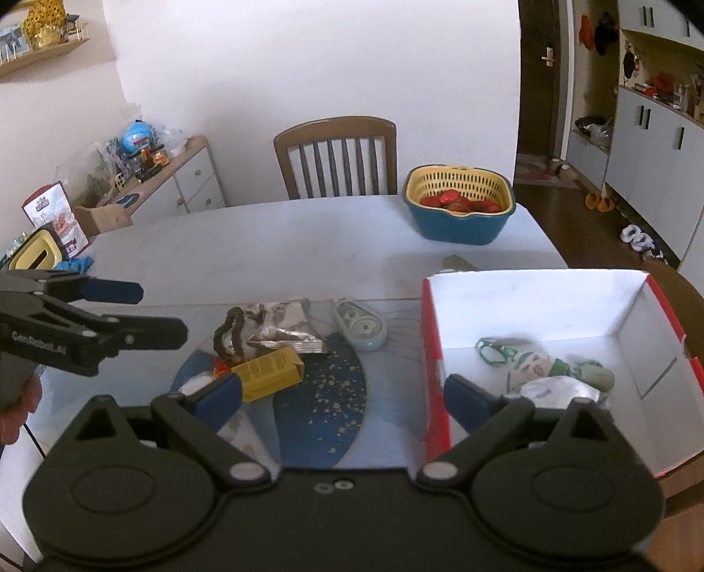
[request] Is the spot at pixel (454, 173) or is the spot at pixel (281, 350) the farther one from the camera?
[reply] The spot at pixel (454, 173).
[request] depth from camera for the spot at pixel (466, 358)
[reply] 34.7 centimeters.
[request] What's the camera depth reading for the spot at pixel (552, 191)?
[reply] Depth: 210.4 centimeters.
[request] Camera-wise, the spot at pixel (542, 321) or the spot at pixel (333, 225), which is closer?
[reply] Looks like the spot at pixel (542, 321).
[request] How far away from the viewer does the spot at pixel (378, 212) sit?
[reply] It's 59.5 centimeters away.
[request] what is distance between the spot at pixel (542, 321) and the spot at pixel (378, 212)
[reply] My estimate is 36.9 centimeters.
